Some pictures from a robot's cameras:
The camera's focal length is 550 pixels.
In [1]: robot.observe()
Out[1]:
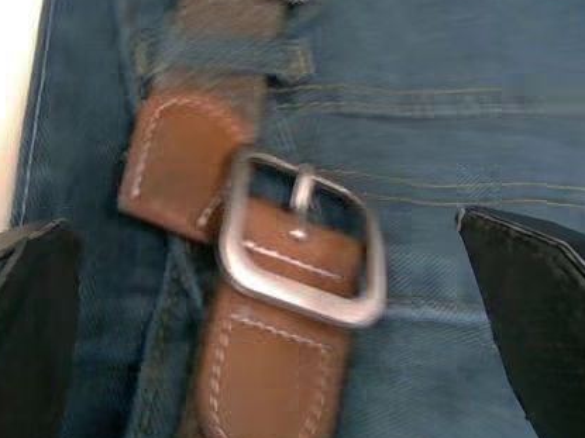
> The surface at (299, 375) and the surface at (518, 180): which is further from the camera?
The surface at (518, 180).
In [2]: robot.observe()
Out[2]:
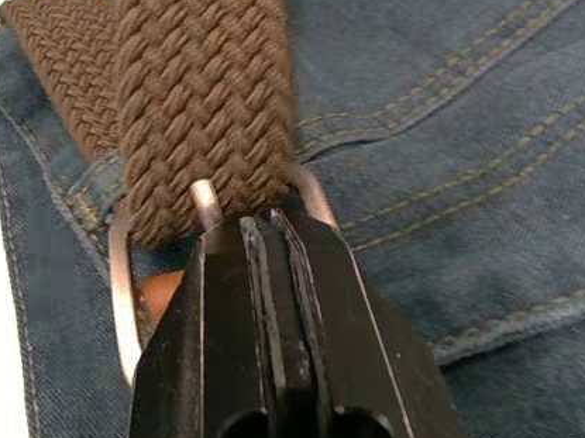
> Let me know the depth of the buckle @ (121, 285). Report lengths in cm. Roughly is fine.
9 centimetres.
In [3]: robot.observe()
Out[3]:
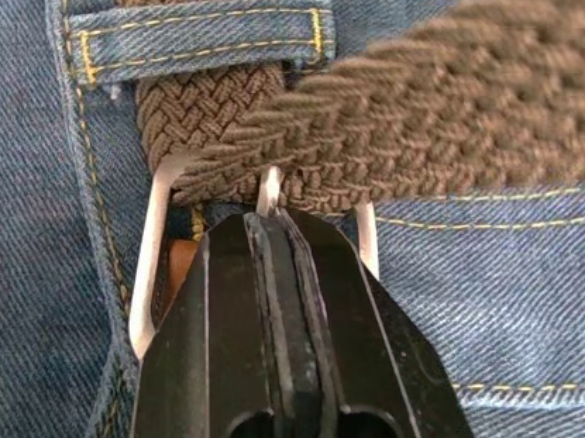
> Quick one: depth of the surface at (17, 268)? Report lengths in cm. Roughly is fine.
9 centimetres.
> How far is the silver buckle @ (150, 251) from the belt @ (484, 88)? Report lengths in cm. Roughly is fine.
5 centimetres.
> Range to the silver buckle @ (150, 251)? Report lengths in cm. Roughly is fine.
9 centimetres.
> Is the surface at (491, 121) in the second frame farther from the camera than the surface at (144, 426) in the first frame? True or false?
True.
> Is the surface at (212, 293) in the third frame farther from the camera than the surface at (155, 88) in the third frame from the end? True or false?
False.
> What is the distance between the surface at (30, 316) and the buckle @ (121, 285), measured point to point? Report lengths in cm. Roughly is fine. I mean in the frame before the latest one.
6 centimetres.
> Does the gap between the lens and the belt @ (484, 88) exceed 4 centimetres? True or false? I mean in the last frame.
True.
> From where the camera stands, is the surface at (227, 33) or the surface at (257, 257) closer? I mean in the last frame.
The surface at (257, 257).
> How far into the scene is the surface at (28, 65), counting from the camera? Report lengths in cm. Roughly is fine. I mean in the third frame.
10 centimetres.
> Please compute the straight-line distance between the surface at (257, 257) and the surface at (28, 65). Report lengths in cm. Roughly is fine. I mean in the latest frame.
6 centimetres.
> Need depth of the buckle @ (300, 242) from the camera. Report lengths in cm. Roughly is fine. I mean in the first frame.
12 centimetres.
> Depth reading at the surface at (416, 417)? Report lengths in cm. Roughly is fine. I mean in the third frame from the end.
14 centimetres.
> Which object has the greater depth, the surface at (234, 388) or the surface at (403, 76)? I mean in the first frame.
The surface at (403, 76).
